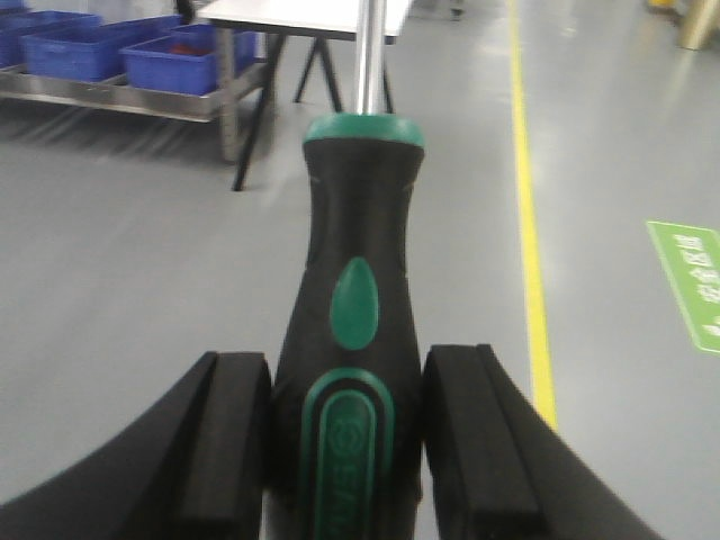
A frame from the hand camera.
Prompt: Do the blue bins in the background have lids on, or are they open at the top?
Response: The blue bins are open at the top.

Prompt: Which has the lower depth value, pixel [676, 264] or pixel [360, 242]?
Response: pixel [360, 242]

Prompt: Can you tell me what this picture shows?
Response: Two black gripper fingers hold a screwdriver with a black and green handle above a grey floor with a yellow line, with blue bins and a white-topped table in the background.

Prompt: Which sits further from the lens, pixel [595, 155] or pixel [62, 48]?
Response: pixel [595, 155]

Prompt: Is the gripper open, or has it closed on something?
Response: The gripper is closed on the handle of a screwdriver.

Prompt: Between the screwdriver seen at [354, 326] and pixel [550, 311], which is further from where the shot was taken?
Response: pixel [550, 311]

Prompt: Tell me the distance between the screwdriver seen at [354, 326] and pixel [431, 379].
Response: approximately 0.02 metres

